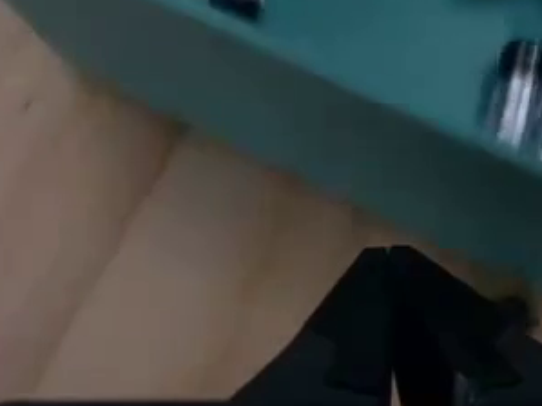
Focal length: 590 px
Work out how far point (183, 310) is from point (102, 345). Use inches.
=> 0.8
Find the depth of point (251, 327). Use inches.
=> 5.6
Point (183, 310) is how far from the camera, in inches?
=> 5.6
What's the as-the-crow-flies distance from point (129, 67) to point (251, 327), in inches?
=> 2.6
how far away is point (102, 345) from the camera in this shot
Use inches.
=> 5.5
